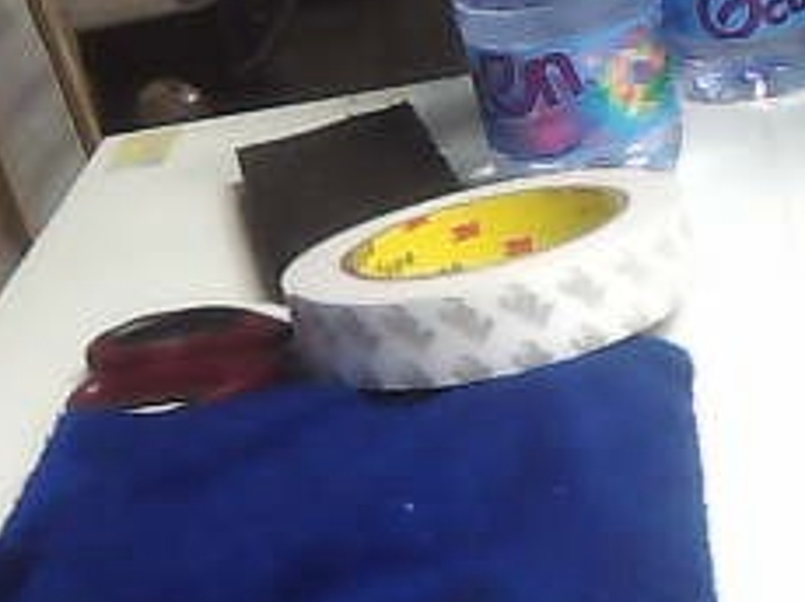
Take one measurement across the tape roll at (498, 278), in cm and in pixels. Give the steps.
Real span ~ 11.3 cm
Edges: (294, 331), (684, 233)
Span in the image = sqrt((684 - 294)**2 + (331 - 233)**2) = 402 px
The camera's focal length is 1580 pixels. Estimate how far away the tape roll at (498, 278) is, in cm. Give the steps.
Distance = focal length * real span / span in the image = 1580 * 11.3 / 402 = 44.4 cm
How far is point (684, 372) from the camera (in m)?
0.415
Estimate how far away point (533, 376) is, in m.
0.417
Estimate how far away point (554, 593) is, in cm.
35.0
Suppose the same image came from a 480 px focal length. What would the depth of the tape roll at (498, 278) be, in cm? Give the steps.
Distance = focal length * real span / span in the image = 480 * 11.3 / 402 = 13.5 cm
